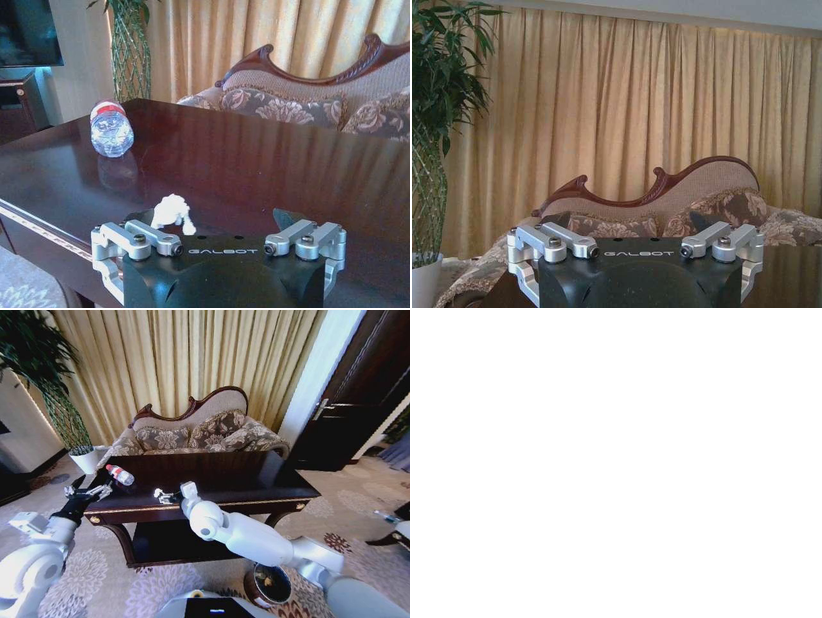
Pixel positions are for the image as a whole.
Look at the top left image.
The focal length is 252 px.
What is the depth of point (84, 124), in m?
0.545
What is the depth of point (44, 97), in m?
2.302
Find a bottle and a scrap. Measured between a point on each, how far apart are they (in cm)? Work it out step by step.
Bottle: at (112, 130), depth ≈ 39.9 cm
Scrap: at (171, 210), depth ≈ 26.0 cm
Offset in the image plane ≈ 14.8 cm
Depth offset = 39.9 - 26.0 = 13.9 cm
Total distance = √(offset in the image plane² + depth offset²) = √(14.8² + 13.9²) = 20.3 cm
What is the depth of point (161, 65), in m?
2.544
